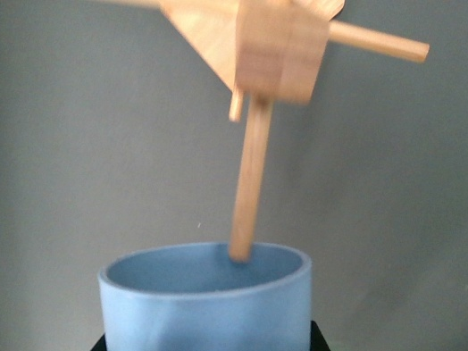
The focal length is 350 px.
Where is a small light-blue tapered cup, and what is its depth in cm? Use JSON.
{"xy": [207, 332], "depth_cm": 9.3}
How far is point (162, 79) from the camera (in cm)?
43.9
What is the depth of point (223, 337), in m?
0.09
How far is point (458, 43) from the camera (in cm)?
40.9
